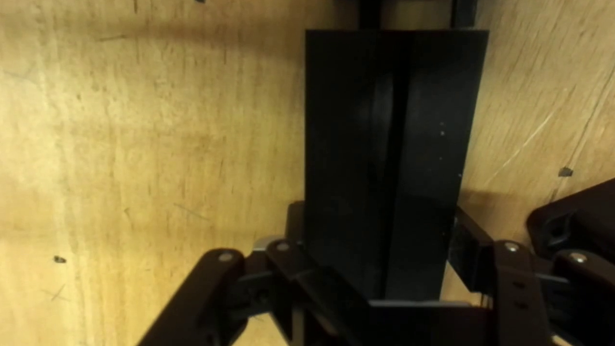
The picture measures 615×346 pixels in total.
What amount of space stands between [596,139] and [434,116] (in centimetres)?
7.8

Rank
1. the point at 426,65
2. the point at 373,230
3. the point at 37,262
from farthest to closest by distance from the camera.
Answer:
the point at 37,262
the point at 373,230
the point at 426,65

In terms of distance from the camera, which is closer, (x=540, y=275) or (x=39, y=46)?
(x=540, y=275)

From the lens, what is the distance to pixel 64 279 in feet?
0.596

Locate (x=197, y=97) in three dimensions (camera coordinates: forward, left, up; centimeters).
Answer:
(14.7, 4.6, 3.1)

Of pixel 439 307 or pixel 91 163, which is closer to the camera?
pixel 439 307

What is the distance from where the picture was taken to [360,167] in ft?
0.462

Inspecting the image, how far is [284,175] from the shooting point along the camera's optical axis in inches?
6.28

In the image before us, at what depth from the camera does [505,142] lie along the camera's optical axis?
0.502ft

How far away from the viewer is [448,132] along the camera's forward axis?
0.137 m

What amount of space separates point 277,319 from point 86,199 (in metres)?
0.110

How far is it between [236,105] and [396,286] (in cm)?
10.7

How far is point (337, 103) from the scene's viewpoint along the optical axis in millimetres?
132

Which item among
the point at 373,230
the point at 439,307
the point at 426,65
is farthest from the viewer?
the point at 373,230

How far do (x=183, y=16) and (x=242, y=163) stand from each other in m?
0.062

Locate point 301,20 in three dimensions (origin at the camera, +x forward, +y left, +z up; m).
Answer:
(0.136, 0.002, 0.058)

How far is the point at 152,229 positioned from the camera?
0.170 meters

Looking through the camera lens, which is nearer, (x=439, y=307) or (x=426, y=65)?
(x=439, y=307)

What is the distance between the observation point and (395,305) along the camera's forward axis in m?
0.096

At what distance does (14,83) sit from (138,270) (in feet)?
0.323

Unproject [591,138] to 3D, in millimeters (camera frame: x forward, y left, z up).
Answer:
(152, -122, 15)

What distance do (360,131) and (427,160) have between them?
0.030m

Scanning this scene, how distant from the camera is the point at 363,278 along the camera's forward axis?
16.1 centimetres
